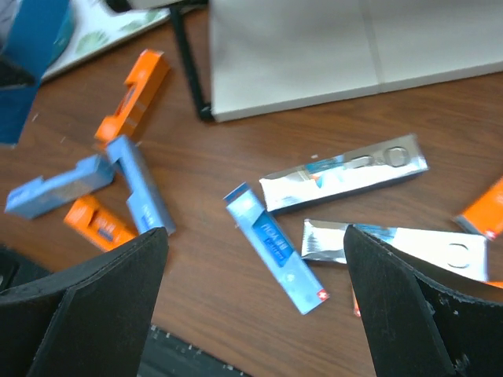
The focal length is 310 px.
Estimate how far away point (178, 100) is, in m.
0.490
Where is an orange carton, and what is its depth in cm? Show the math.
Location: (88, 217)
Endpoints: (88, 239), (110, 213)
Size in pixels = sqrt((110 - 88)**2 + (239 - 213)**2) = 34 px
Physical size ~ 4.5 cm
Distance = focal length * physical size / size in pixels = 310 * 4.5 / 34 = 41.0 cm
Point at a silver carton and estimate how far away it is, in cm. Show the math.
Location: (390, 161)
Endpoints: (265, 197), (420, 153)
Size in pixels = sqrt((420 - 265)**2 + (197 - 153)**2) = 161 px
Physical size ~ 18.6 cm
Distance = focal length * physical size / size in pixels = 310 * 18.6 / 161 = 35.8 cm
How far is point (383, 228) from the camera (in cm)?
34.2
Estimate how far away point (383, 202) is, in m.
0.383
